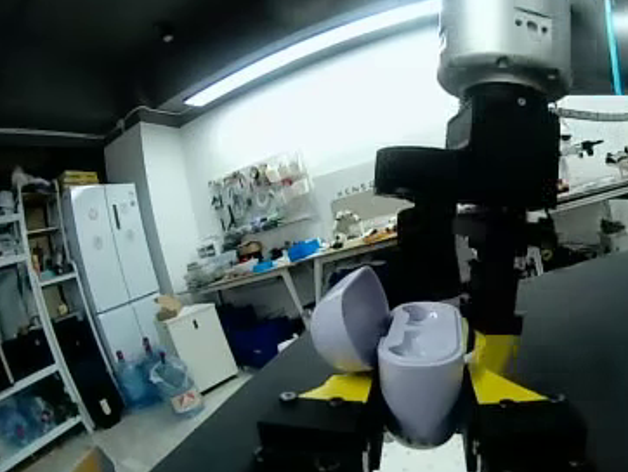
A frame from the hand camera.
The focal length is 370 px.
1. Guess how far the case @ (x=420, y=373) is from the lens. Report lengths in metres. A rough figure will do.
Approximately 0.08 metres.
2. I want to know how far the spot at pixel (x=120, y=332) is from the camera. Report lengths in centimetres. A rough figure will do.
Maybe 285 centimetres.
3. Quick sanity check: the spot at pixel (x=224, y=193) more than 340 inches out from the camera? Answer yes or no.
no
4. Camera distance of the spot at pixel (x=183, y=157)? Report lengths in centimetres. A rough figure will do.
Estimated at 402 centimetres.
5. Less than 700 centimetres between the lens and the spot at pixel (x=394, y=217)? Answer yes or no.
yes
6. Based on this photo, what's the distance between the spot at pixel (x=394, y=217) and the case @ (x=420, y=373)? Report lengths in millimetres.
~3050 millimetres
